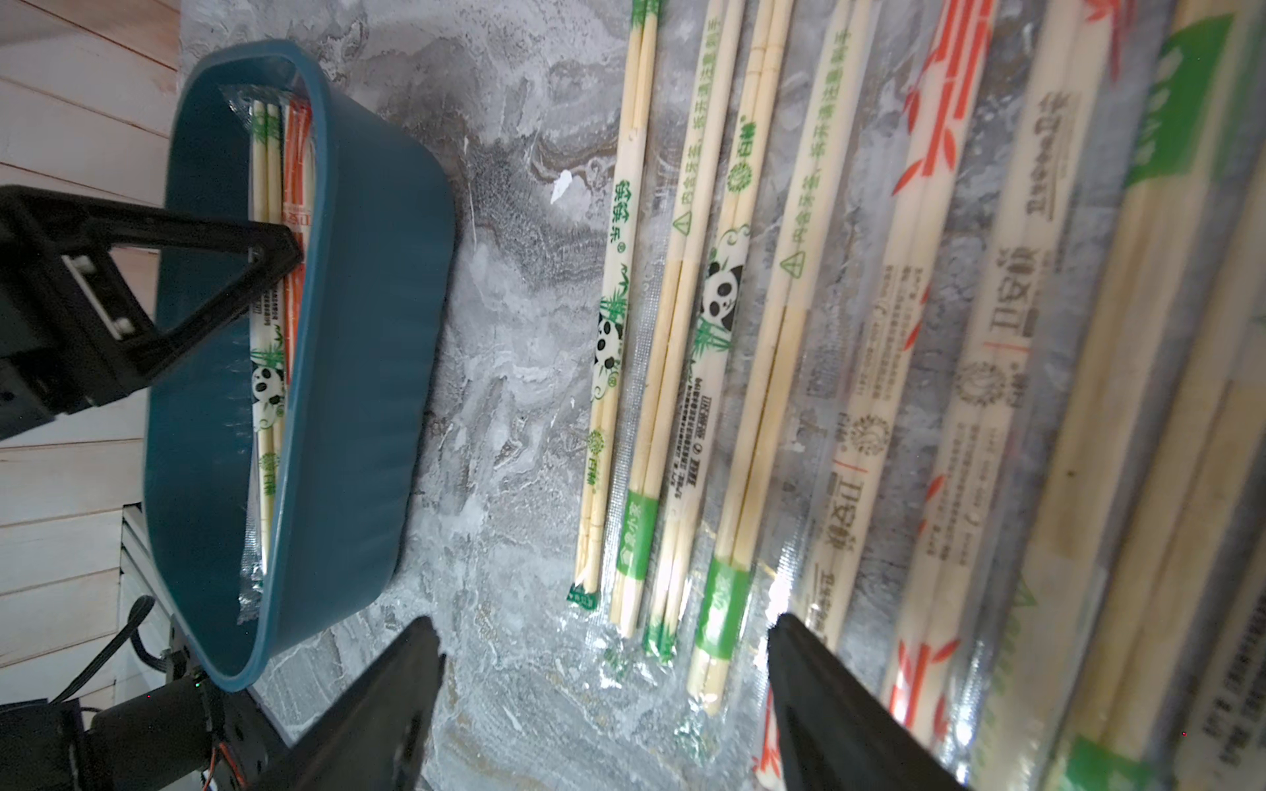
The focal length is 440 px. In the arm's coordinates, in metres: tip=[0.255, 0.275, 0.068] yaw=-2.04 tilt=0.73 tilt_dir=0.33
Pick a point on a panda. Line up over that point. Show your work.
Panda: at (608, 327)
Where the gripper would land: (705, 563)
Error right in the picture ≈ -0.033 m
Error up in the picture ≈ 0.073 m
Picture right, in the arm's axes = (cos(yaw), sin(yaw)) = (cos(-2.04), sin(-2.04)) = (-0.452, -0.892)
Picture up, in the arm's axes = (-sin(yaw), cos(yaw)) = (0.892, -0.452)
Move = error right × picture right + error up × picture up = -0.033 × (-0.452, -0.892) + 0.073 × (0.892, -0.452) = (0.080, -0.004) m
Goal = tip + move = (0.255, 0.275) + (0.080, -0.004) = (0.335, 0.271) m
Distance to move = √(0.080² + (-0.004)²) = 0.080 m
Lined up before the move (within 0.02 m)? 0.080 ≥ 0.02, so no
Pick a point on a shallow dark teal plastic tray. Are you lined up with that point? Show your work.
Shallow dark teal plastic tray: at (380, 248)
Where the gripper would land: (705, 563)
Error right in the picture ≈ -0.109 m
Error up in the picture ≈ 0.100 m
Picture right, in the arm's axes = (cos(yaw), sin(yaw)) = (cos(-2.04), sin(-2.04)) = (-0.452, -0.892)
Picture up, in the arm's axes = (-sin(yaw), cos(yaw)) = (0.892, -0.452)
Move = error right × picture right + error up × picture up = -0.109 × (-0.452, -0.892) + 0.100 × (0.892, -0.452) = (0.138, 0.052) m
Goal = tip + move = (0.255, 0.275) + (0.138, 0.052) = (0.393, 0.327) m
Distance to move = √(0.138² + 0.052²) = 0.147 m
Lined up (within 0.02 m)? 0.147 ≥ 0.02, so no
